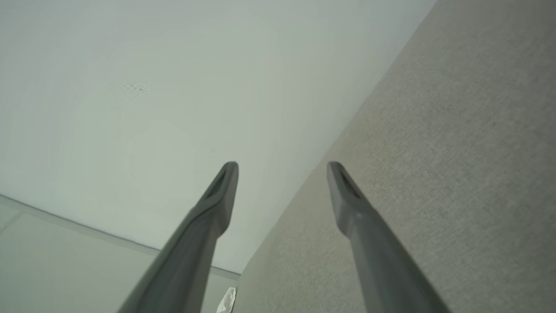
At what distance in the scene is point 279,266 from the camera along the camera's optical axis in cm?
42.0

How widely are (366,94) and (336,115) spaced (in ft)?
0.31

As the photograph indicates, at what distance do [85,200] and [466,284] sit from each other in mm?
1179

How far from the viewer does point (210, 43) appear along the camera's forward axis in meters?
0.55

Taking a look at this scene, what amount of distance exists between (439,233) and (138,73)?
72.8 centimetres

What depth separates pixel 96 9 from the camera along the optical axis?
0.52m

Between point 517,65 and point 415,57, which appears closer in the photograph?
point 517,65

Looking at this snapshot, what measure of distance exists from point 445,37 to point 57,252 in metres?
1.38

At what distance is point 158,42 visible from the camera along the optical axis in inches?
21.84

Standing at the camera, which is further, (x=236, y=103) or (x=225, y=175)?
(x=236, y=103)

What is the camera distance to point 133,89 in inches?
24.61

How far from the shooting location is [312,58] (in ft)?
1.78

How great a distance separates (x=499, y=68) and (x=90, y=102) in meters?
0.90

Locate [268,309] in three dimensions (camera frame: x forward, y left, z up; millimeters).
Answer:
(385, 16, -269)

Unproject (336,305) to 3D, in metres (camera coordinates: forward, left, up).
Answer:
(0.242, -0.064, -0.165)

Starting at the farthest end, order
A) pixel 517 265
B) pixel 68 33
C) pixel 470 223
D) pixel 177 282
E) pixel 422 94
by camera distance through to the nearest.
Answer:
pixel 68 33 > pixel 422 94 > pixel 470 223 > pixel 517 265 > pixel 177 282

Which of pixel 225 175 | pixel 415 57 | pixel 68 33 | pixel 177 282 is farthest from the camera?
pixel 68 33

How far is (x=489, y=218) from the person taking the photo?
0.14 meters

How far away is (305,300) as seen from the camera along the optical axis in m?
0.30

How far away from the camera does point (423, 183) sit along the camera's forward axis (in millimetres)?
203

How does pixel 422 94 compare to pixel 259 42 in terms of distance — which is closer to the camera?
pixel 422 94

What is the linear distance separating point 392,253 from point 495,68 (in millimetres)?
223

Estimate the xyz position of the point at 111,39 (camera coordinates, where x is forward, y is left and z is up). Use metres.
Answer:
(0.558, 0.431, 0.303)
